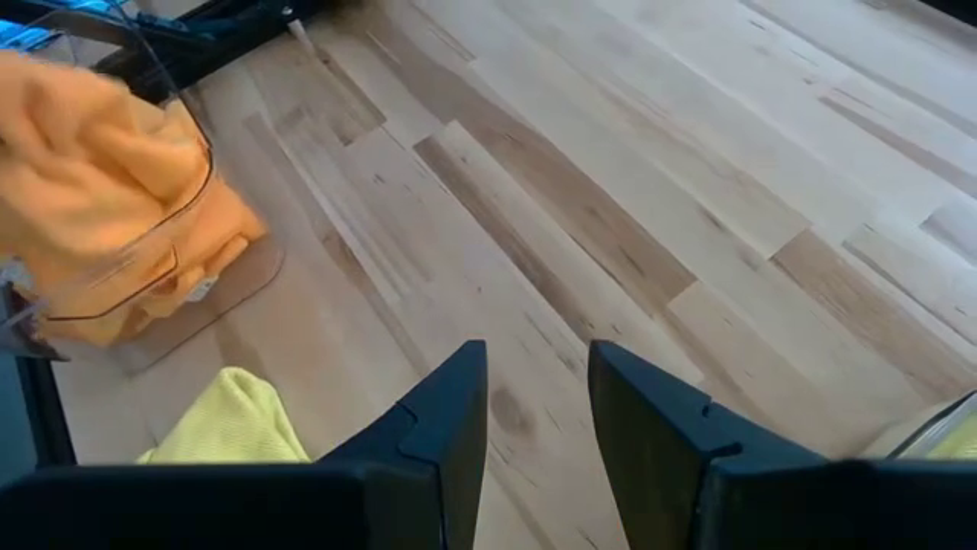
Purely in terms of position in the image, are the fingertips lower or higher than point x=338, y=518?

Higher.

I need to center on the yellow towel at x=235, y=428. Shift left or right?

Left.

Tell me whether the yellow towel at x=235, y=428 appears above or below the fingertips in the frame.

Below.

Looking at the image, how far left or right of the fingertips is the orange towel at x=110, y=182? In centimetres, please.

Left: 24.4 cm.

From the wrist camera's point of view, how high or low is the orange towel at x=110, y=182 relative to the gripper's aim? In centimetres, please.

Up: 0.5 cm.

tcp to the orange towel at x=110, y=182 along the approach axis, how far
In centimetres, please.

19.9 cm.

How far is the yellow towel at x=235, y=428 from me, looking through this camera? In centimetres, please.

29.6 cm.

